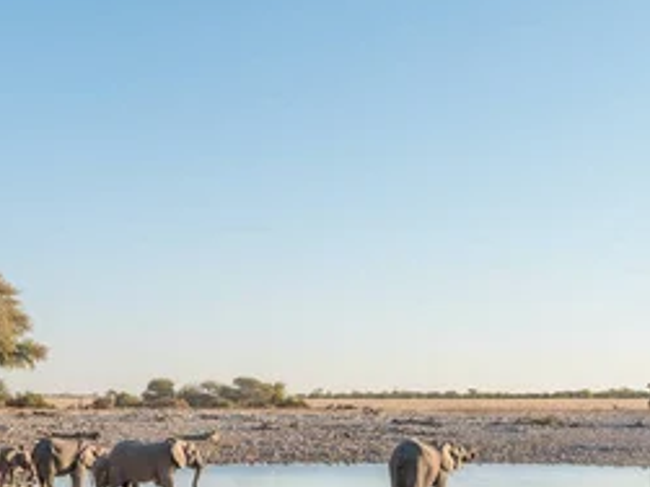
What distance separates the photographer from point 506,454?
44.3 meters

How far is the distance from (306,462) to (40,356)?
40.1 ft

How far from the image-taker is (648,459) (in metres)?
42.5

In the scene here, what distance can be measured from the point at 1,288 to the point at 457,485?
71.0 ft

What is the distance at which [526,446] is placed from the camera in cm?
4697

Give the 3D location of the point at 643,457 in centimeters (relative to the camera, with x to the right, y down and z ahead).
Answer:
(1358, 914, 4342)

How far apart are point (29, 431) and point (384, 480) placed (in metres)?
21.0

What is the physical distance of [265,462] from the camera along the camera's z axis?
41.3 metres

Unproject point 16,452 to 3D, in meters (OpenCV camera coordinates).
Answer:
(-8.59, 5.89, 30.17)

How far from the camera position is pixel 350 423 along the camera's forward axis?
6222cm

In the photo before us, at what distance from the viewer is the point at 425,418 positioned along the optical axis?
6757 centimetres

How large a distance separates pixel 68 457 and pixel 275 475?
9.53 m

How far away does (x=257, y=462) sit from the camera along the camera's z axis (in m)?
41.3

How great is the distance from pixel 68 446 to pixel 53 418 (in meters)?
34.6

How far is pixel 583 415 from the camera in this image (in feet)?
246

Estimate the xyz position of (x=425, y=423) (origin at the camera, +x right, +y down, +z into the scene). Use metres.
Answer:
(5.95, 10.56, 60.62)

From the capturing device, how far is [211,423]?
205 feet

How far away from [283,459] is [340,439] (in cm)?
838
